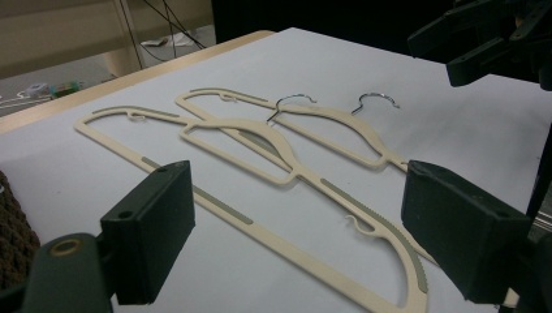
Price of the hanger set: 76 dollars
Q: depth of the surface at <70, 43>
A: Close to 51.1 inches.
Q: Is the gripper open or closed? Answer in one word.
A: Open
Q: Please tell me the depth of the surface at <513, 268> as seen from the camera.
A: It's 2.6 inches away.
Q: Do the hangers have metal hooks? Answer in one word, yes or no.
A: Yes
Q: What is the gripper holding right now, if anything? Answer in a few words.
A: Nothing
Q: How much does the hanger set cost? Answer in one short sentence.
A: The hanger set costs 76 dollars.
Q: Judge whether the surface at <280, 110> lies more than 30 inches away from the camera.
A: nope
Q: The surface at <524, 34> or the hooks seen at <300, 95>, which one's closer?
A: The surface at <524, 34> sits closer.
